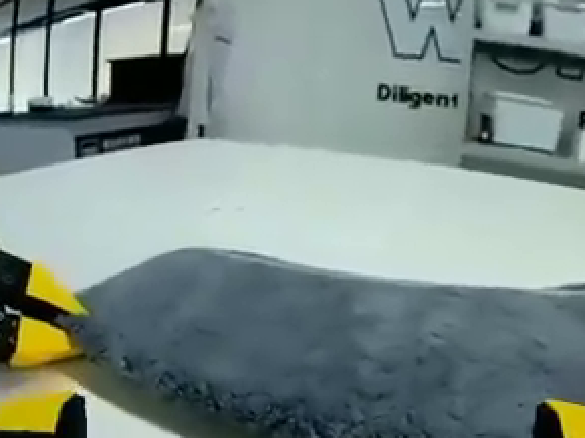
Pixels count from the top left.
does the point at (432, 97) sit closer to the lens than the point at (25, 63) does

yes

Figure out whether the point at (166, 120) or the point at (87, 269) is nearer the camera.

the point at (87, 269)

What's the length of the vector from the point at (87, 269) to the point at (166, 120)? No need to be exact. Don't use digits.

two hundred fifty-four centimetres

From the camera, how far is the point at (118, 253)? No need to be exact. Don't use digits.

thirty-seven centimetres

